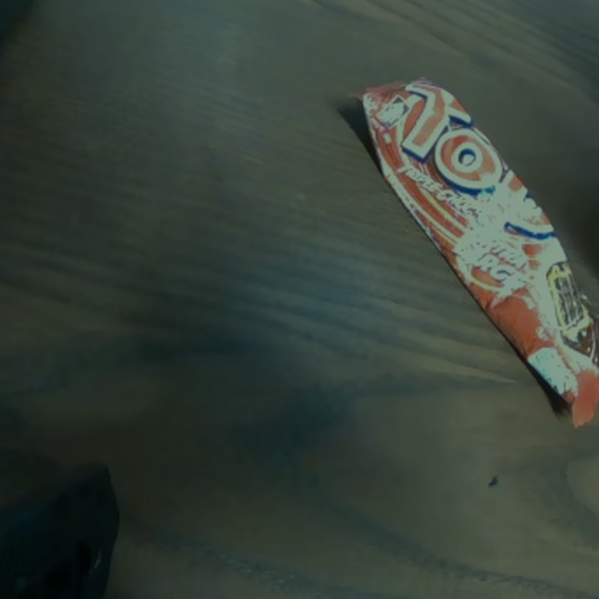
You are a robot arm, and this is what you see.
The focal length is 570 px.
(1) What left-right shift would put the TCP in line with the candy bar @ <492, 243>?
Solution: 46 millimeters right.
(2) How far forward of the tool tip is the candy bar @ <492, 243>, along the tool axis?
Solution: Roughly 149 millimeters.
